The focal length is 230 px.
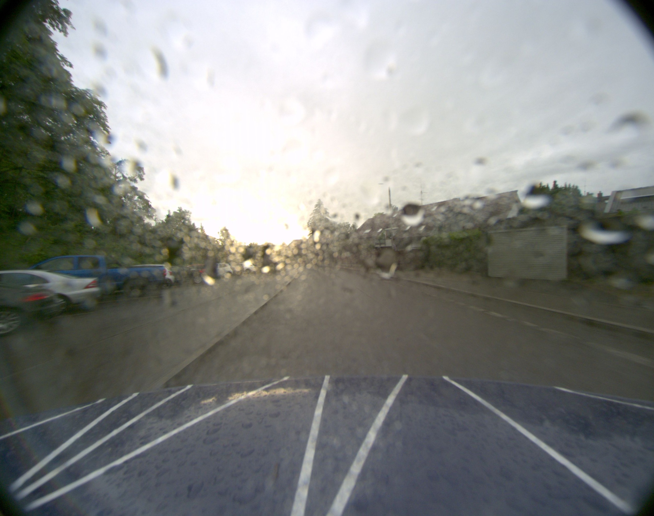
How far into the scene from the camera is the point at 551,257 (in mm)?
9469

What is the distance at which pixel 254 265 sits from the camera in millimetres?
30872

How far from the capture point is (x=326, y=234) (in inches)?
2871

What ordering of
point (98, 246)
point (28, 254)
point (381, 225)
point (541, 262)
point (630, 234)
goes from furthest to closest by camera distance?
point (381, 225)
point (98, 246)
point (28, 254)
point (541, 262)
point (630, 234)

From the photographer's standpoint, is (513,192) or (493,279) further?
(513,192)

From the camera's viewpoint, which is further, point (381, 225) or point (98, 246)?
point (381, 225)

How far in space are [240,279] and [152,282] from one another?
9769 millimetres

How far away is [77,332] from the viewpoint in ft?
18.6

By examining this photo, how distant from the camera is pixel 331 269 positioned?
110ft

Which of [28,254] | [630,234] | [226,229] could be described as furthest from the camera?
[226,229]

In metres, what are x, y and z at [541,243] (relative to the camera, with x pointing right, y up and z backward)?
(8.98, 0.73, -9.69)

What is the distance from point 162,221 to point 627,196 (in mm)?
52190

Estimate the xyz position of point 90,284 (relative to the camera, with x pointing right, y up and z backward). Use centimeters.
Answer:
(-794, -80, -766)

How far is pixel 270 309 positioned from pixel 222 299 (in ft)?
10.3

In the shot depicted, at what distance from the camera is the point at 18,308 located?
17.1 feet

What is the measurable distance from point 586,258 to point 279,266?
3147cm

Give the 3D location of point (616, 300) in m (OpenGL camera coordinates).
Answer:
(7.79, -1.09, -6.21)

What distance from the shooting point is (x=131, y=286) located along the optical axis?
10.2 metres

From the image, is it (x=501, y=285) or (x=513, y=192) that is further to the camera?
(x=513, y=192)

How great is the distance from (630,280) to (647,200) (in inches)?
759

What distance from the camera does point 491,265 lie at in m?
11.2

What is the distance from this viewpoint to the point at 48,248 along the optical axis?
14956mm

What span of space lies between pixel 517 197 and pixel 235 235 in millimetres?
35122
